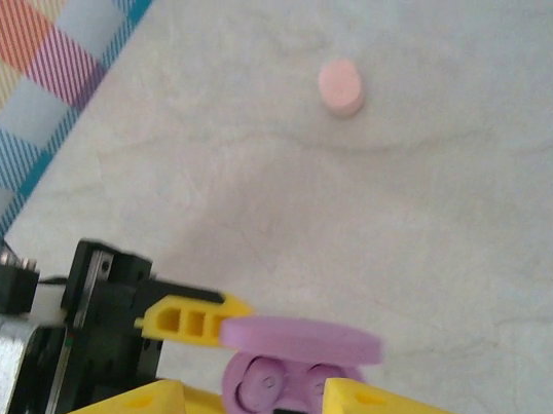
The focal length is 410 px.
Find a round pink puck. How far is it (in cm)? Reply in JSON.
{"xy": [341, 87], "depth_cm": 41.0}
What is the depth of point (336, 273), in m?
0.392
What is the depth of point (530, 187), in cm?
33.5
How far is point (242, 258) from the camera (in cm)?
44.4
